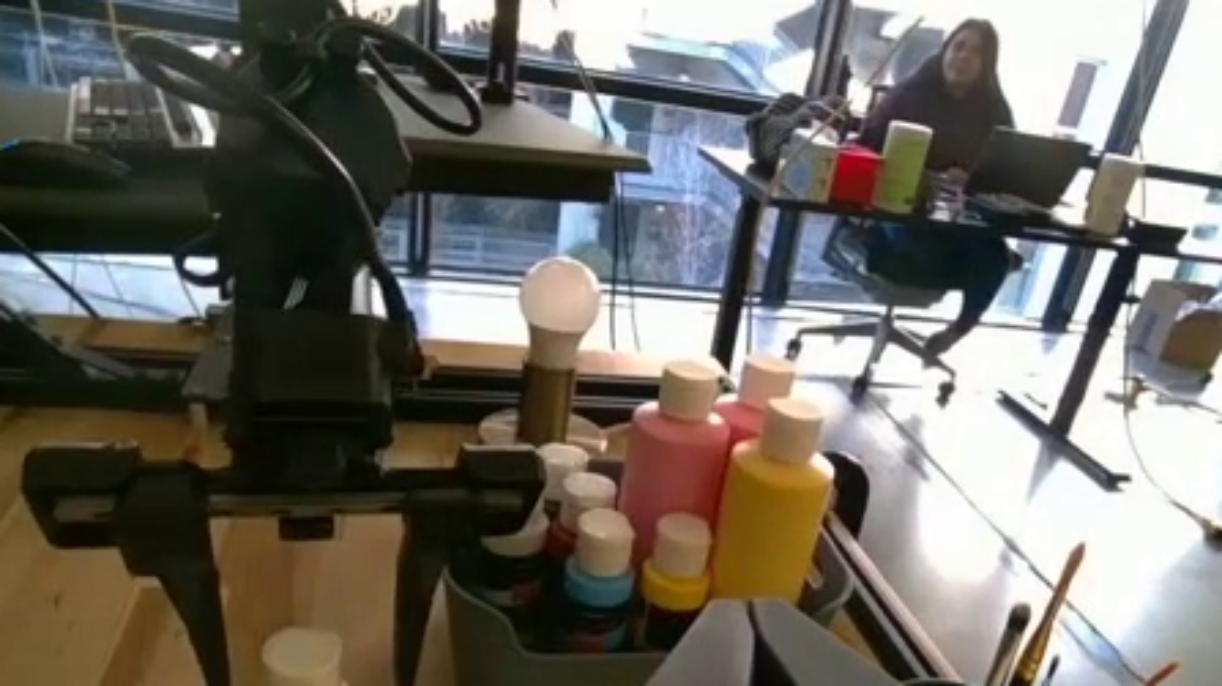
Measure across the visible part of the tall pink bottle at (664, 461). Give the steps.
Physical size ≈ 4.7 cm
Opposite edges: (628, 456), (723, 471)
Apparent size = √((723 - 628)² + (471 - 456)²) = 96 px
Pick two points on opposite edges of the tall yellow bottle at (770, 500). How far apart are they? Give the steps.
Physical size ≈ 4.8 cm
Opposite edges: (725, 491), (824, 512)
Apparent size = √((824 - 725)² + (512 - 491)²) = 101 px
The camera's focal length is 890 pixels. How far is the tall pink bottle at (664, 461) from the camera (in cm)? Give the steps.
Depth = focal length · physical size / apparent size = 890 · 4.7 / 96 = 43.6 cm
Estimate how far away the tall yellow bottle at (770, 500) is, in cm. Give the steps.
Depth = focal length · physical size / apparent size = 890 · 4.8 / 101 = 42.3 cm
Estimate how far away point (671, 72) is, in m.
3.372
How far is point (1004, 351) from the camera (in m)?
3.992
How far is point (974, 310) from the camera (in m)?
2.895
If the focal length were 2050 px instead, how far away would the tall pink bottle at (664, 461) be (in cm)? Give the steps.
Depth = focal length · physical size / apparent size = 2050 · 4.7 / 96 = 100.4 cm
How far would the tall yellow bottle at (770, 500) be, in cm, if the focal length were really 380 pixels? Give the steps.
Depth = focal length · physical size / apparent size = 380 · 4.8 / 101 = 18.1 cm
